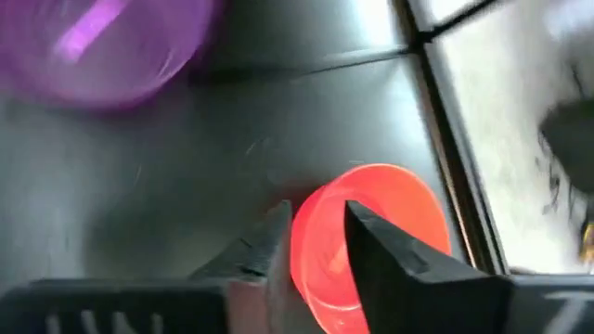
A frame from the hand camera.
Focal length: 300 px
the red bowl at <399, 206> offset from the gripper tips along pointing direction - 0.10m
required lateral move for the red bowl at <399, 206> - Right
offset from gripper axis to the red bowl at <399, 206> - Right: 0.06m, then down: 0.05m
